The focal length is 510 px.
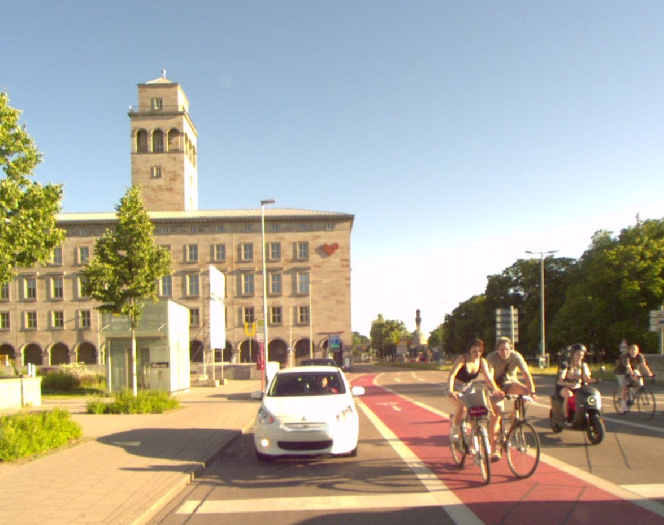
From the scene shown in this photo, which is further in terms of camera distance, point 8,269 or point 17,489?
point 8,269

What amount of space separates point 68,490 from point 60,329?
224 ft

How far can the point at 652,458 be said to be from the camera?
7401mm

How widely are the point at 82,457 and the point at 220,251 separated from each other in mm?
61069

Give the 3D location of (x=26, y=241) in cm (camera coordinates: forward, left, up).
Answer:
(912, 537, 33)

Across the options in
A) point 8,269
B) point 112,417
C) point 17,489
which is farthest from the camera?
point 112,417

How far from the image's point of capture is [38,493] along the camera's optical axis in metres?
5.93

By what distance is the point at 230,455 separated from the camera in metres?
8.94

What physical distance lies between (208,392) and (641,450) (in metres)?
19.8

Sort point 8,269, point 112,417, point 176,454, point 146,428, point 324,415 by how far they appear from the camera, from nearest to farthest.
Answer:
point 324,415 < point 176,454 < point 8,269 < point 146,428 < point 112,417

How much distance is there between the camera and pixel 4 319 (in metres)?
66.5

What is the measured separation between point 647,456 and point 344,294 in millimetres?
59936

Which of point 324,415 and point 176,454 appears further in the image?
point 176,454

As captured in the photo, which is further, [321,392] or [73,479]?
[321,392]

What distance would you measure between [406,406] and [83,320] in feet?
199

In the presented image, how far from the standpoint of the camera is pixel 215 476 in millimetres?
7272

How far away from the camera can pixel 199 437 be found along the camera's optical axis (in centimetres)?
1044

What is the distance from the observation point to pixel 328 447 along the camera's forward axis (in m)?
7.72

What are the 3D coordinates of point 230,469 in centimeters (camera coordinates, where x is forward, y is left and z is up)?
(770, 164, -329)

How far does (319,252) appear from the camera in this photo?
68817mm

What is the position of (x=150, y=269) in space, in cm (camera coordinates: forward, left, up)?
(1549, 547, -28)

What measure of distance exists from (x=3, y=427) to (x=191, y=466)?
4417 mm

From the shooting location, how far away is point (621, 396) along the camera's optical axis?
11575mm
